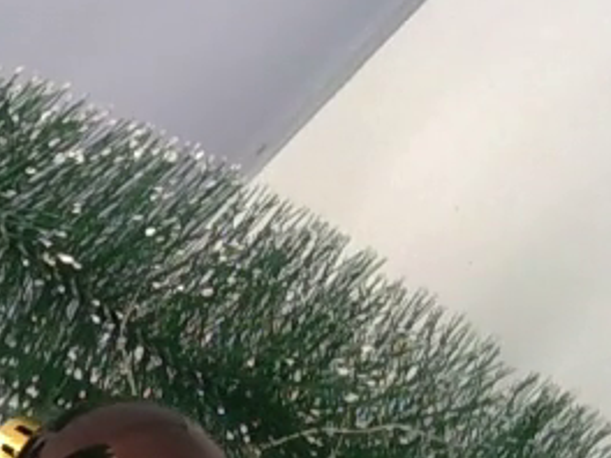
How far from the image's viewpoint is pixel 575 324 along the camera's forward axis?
0.49 metres

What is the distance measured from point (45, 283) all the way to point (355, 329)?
0.07 m

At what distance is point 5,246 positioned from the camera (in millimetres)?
184

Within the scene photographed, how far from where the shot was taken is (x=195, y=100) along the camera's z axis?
2.287ft

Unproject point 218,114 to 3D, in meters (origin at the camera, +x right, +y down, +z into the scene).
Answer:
(-0.068, -0.087, 0.713)

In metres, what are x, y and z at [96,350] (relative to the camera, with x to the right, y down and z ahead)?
(-0.045, 0.026, 0.190)

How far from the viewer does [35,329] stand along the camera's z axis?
0.614 ft

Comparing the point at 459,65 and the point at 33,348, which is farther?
the point at 459,65

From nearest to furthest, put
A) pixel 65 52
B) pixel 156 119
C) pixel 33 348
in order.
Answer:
pixel 33 348
pixel 65 52
pixel 156 119

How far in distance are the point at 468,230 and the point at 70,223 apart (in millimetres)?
393

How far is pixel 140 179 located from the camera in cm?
19.2

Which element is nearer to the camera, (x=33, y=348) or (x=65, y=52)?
(x=33, y=348)

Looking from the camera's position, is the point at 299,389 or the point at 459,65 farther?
the point at 459,65

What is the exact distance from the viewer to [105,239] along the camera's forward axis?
0.617 ft

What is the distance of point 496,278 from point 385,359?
0.33 metres

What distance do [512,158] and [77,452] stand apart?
1.546ft

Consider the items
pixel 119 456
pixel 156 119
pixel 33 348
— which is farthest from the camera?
pixel 156 119

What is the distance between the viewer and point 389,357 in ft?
0.70

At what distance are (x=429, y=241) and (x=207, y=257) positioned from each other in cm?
37.9

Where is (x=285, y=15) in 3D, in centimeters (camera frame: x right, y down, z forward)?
(-1.7, -15.6, 70.4)

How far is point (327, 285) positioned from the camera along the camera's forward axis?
20.5 centimetres

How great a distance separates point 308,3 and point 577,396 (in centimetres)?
37.2

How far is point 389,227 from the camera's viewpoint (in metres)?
0.58
